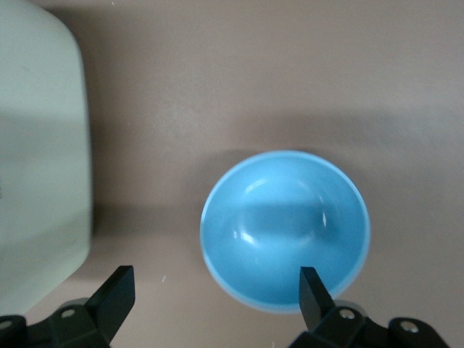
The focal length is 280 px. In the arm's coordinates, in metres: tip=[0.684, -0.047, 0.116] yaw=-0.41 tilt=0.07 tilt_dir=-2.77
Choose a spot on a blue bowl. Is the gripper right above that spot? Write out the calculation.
Blue bowl: pixel (284, 212)
Spot straight below the gripper: (227, 232)
Offset right in the image ≈ 0.053 m
Offset up in the image ≈ 0.016 m
Image right, in the arm's axes = (cos(yaw), sin(yaw)) = (cos(-0.41), sin(-0.41)) = (0.917, -0.399)
Image up, in the arm's axes = (-sin(yaw), cos(yaw)) = (0.399, 0.917)
Move = offset right × image right + offset up × image up = 0.053 × (0.917, -0.399) + 0.016 × (0.399, 0.917) = (0.055, -0.006) m
Goal = tip + move = (0.684, -0.047) + (0.055, -0.006) = (0.739, -0.053) m
Distance to move = √(0.055² + (-0.006)²) = 0.055 m
Lined up (within 0.02 m)? 0.055 ≥ 0.02, so no
